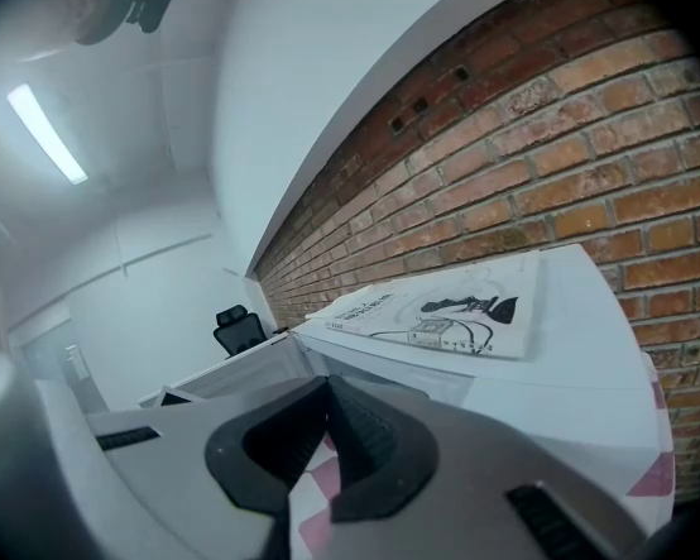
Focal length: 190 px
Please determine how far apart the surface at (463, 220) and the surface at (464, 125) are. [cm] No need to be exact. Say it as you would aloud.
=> Twenty centimetres
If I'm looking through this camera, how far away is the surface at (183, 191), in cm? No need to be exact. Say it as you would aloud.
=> One hundred ninety-one centimetres
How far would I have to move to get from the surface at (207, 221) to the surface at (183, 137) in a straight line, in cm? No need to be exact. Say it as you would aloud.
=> One hundred ten centimetres
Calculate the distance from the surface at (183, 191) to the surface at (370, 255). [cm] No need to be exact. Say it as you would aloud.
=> Two hundred eighty-four centimetres
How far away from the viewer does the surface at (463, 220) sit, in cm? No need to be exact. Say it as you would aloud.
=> Thirty-nine centimetres
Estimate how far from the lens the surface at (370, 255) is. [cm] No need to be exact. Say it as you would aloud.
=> Sixty-five centimetres
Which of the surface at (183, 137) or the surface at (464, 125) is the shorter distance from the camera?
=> The surface at (464, 125)
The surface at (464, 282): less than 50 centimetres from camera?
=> Yes
